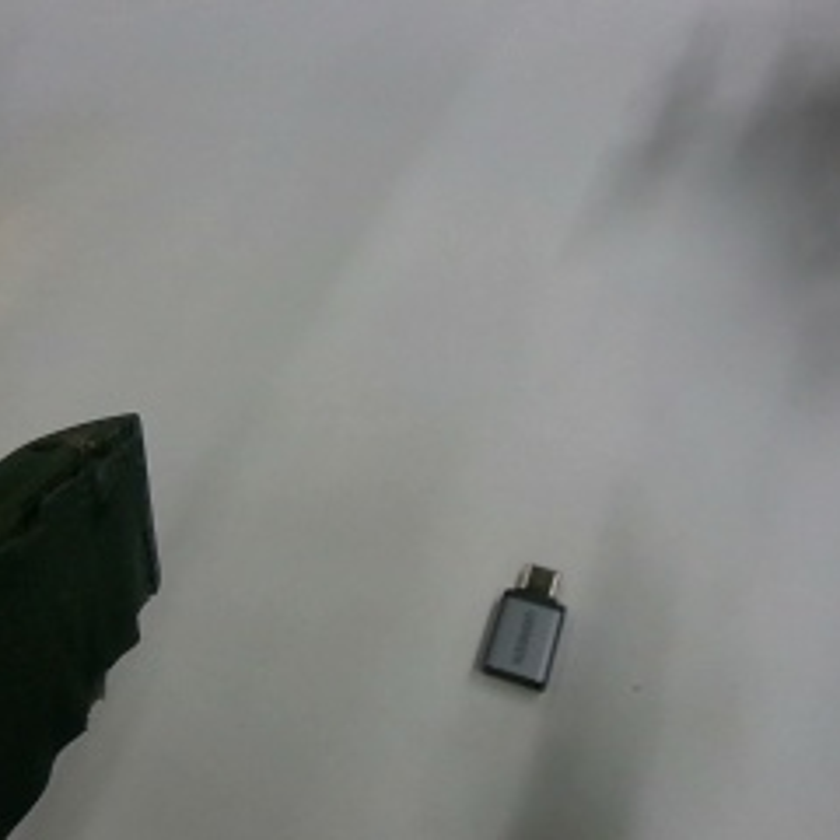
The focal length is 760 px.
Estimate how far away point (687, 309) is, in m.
0.224
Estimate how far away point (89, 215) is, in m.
0.247
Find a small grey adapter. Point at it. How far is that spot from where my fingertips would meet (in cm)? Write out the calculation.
Where the fingertips would meet: at (519, 471), depth ≈ 11.4 cm
Small grey adapter: at (523, 631), depth ≈ 16.3 cm
Ahead = object depth − fingertip depth = 16.3 − 11.4 = 4.9 cm
Right of the fingertips ≈ 0.5 cm
Down from the fingertips ≈ 3.8 cm
Straight-line distance = √(ahead² + right² + down²) = √(4.9² + 0.5² + 3.8²) = 6.2 cm
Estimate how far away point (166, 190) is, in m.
0.253
